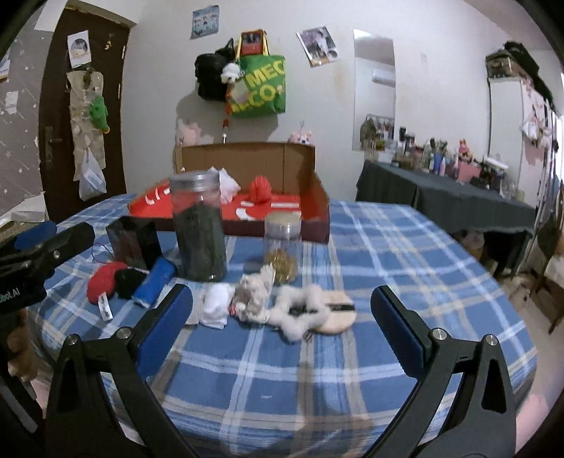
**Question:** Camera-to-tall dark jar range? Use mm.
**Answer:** 217 millimetres

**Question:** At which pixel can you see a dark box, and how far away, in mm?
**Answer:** (136, 241), 230 millimetres

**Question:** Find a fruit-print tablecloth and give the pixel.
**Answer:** Not visible

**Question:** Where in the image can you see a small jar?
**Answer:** (282, 247)

